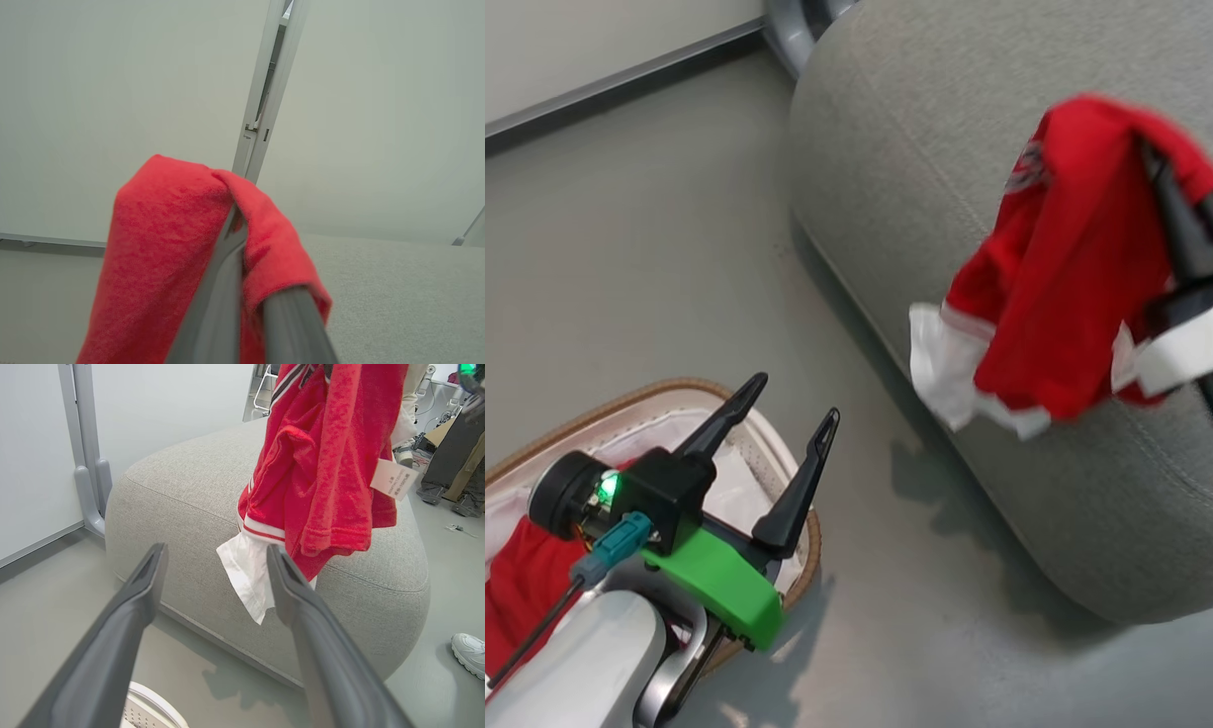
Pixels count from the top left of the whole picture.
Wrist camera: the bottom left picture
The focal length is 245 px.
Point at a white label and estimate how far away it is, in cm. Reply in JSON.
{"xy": [394, 480], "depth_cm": 20.4}
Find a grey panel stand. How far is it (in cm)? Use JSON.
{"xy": [88, 490], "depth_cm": 69.8}
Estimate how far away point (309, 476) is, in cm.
20.7
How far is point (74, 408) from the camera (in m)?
0.580
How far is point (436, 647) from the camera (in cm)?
65.1
